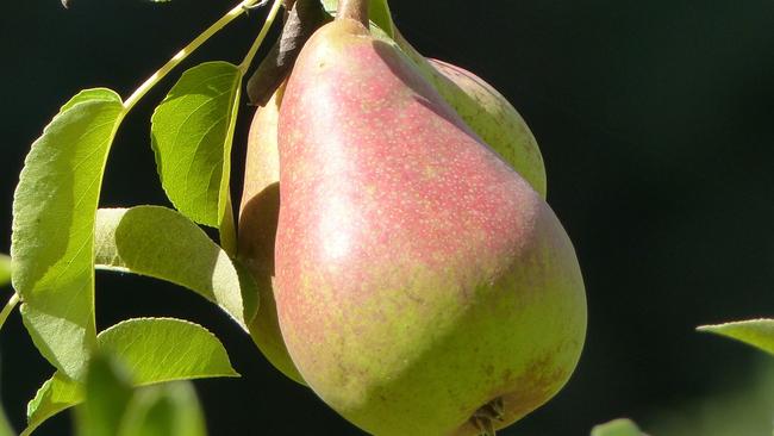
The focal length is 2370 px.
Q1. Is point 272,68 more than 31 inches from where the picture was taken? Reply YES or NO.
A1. NO.

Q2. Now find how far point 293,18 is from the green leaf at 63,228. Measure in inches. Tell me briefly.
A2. Around 3.0 inches.

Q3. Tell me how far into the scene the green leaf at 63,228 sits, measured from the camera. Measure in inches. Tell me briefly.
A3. It's 21.1 inches away.

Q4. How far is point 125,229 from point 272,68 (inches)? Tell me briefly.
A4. Close to 2.0 inches.

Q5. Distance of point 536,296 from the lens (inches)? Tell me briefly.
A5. Point 536,296 sits about 19.7 inches away.

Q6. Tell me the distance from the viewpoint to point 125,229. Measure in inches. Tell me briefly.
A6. Approximately 21.6 inches.

